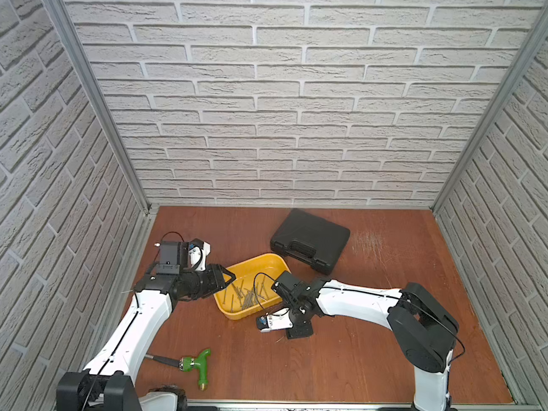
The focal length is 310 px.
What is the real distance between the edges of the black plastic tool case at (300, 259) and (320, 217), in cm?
18.4
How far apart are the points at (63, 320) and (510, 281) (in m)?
1.232
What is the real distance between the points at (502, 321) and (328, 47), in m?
0.935
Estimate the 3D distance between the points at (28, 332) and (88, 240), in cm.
29.8
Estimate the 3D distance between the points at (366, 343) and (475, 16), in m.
0.901
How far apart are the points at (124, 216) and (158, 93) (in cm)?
45.4
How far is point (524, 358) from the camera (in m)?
0.826
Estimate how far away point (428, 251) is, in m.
1.104
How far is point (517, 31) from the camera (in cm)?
78.8
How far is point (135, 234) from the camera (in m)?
1.194
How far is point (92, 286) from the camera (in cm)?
92.5
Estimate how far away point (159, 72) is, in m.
0.870
